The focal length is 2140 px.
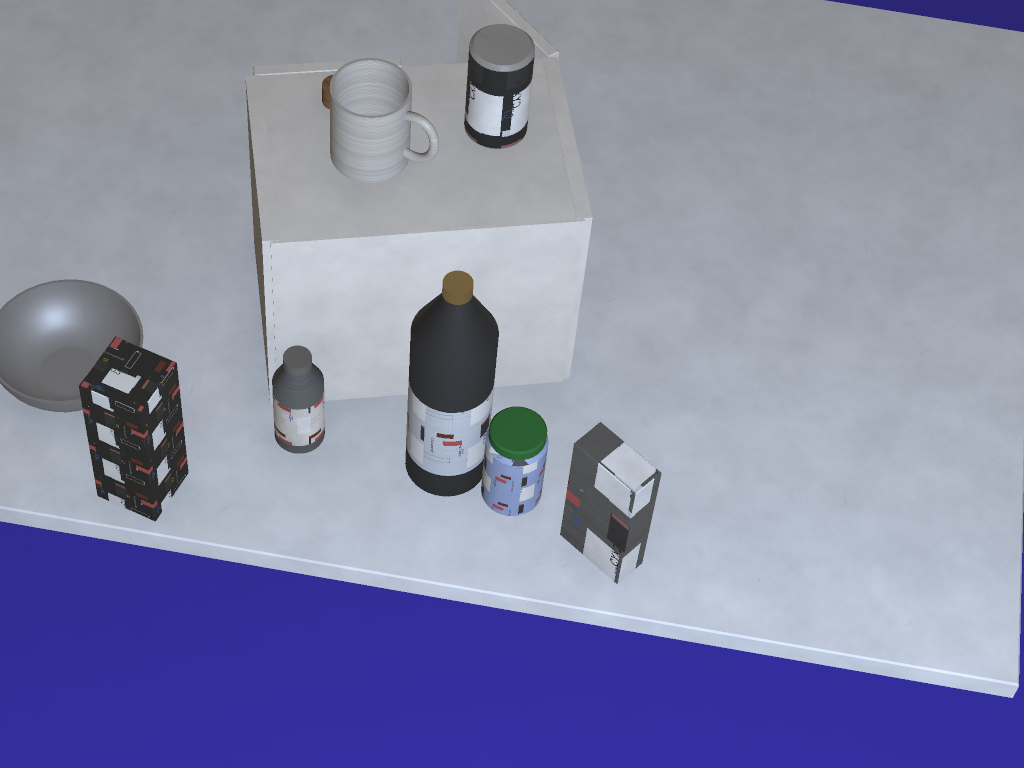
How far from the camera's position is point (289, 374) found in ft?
7.280

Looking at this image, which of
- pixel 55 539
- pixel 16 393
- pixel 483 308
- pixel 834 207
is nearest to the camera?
pixel 483 308

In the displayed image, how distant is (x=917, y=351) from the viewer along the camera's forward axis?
2445mm

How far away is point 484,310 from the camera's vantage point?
2108 millimetres

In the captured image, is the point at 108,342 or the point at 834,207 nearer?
the point at 108,342

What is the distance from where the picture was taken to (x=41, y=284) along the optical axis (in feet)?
7.695

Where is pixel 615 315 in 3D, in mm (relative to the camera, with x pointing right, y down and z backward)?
(118, -78, -2448)

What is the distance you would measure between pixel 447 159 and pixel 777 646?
1.994 ft

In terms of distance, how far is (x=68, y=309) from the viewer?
7.776 feet

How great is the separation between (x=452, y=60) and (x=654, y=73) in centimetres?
25.3

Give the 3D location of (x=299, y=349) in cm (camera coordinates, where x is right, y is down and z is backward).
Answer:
(-22.1, -3.6, -221.9)

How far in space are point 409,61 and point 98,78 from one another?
0.382 meters

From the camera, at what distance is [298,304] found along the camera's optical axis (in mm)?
2207

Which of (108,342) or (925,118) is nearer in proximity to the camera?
(108,342)

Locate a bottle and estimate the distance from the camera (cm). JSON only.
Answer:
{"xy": [298, 402], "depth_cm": 223.2}

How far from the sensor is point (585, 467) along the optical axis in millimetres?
2141

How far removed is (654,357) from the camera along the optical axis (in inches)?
95.11

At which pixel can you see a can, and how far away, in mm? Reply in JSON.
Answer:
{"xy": [499, 86], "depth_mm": 2135}

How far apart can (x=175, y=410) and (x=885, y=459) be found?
0.776 metres
